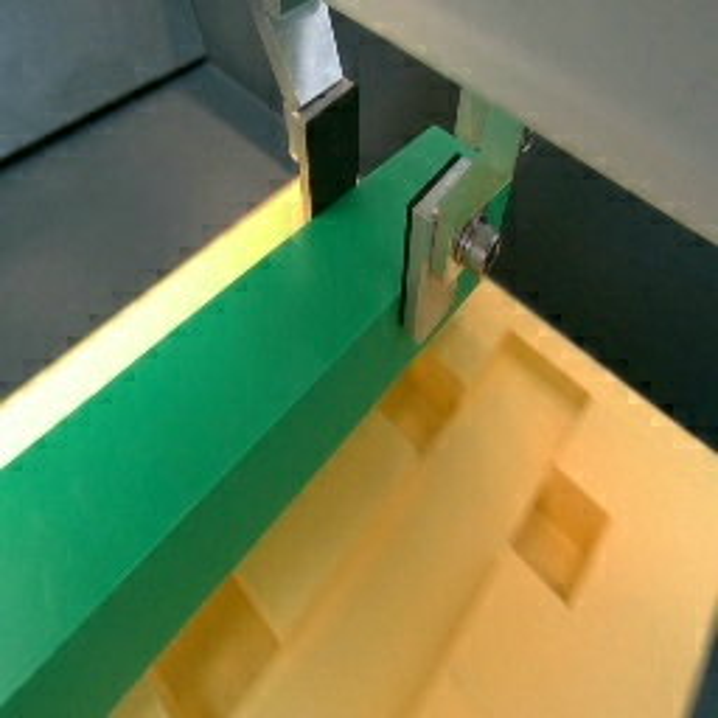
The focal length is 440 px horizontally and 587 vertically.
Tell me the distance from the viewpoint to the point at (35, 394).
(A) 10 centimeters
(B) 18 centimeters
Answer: B
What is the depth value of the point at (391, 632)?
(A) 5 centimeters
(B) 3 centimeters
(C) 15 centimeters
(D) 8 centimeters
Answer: C
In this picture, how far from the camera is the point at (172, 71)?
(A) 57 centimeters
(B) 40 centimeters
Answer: B
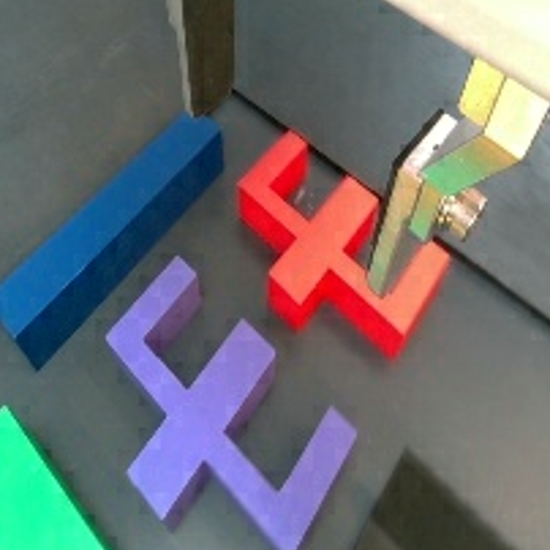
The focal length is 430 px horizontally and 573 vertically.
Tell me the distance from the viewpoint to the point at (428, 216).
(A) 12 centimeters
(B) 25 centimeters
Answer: A
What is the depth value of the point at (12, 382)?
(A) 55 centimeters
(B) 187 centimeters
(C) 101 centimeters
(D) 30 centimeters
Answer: D
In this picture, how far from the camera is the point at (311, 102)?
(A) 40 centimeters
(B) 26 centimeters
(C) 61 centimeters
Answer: A
